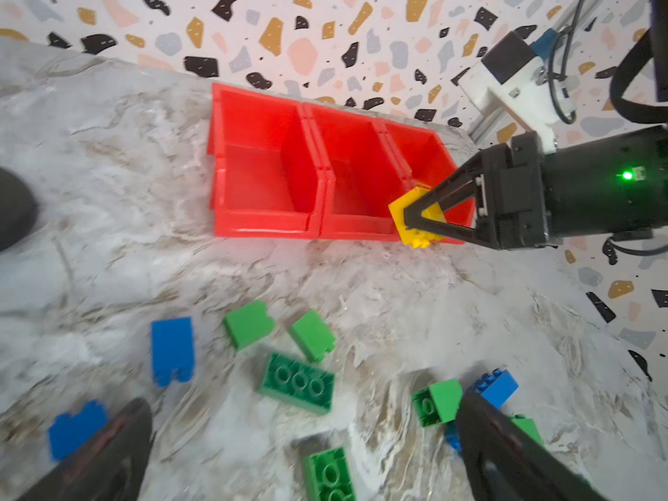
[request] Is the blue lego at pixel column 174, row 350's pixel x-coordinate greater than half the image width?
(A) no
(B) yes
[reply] A
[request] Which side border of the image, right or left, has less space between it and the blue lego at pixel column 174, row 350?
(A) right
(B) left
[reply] B
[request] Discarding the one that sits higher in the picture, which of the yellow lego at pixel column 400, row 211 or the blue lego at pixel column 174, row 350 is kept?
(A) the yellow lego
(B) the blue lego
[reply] B
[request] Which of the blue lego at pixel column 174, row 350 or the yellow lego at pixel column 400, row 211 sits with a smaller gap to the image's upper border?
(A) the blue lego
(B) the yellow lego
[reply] B
